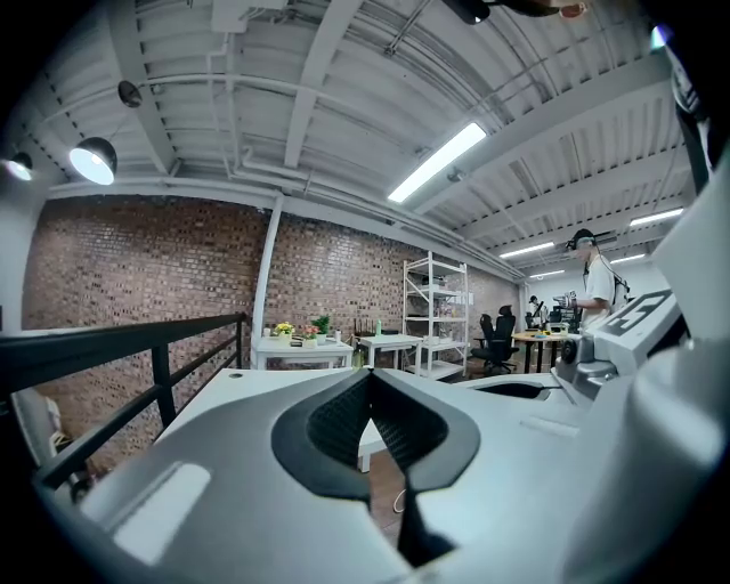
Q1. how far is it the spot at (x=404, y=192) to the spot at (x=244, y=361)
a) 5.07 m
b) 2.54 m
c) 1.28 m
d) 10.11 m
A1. b

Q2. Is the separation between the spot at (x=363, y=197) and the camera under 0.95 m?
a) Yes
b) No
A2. b

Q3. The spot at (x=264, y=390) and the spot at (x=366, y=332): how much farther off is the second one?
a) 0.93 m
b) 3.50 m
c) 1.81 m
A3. c

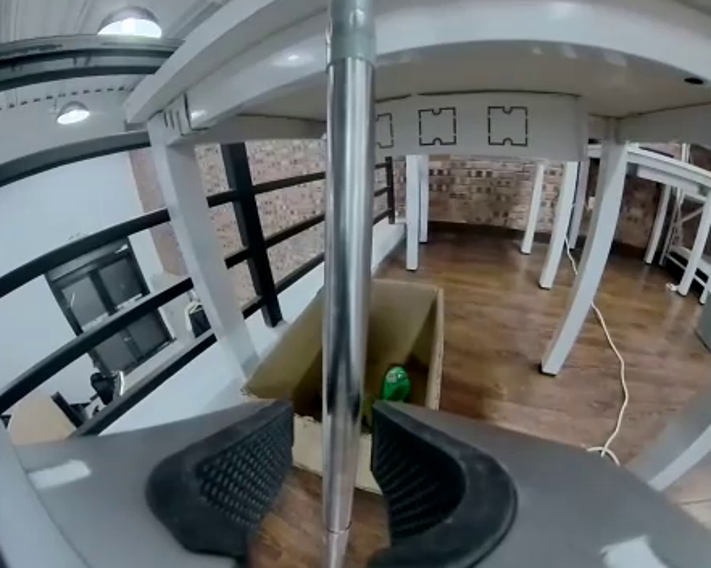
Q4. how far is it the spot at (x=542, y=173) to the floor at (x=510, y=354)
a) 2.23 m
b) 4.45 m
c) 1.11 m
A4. c

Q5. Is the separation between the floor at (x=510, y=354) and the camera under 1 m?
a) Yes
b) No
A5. a

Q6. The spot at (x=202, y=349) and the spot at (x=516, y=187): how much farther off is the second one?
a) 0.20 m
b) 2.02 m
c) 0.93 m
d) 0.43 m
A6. c

